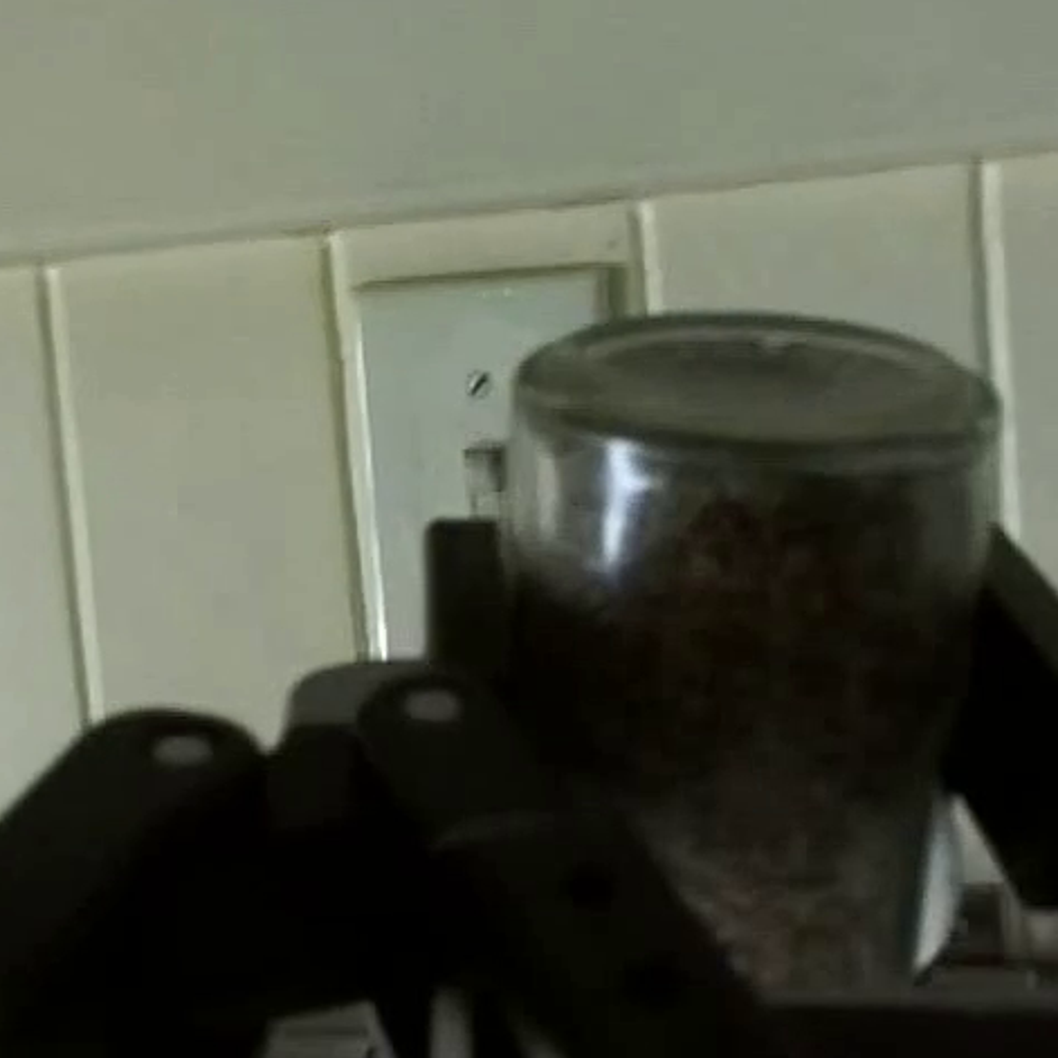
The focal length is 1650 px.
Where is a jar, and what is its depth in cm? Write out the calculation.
Pixel: (751, 636)
Edge pixels: (517, 625), (962, 669)
Size in the image = √((962 - 517)² + (669 - 625)²) = 447 px
Real size ≈ 3.7 cm
Depth = focal length × real size / size in the image = 1650 × 3.7 / 447 = 13.7 cm
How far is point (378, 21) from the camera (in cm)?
42.2
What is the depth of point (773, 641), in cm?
13.1
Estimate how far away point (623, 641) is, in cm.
13.5
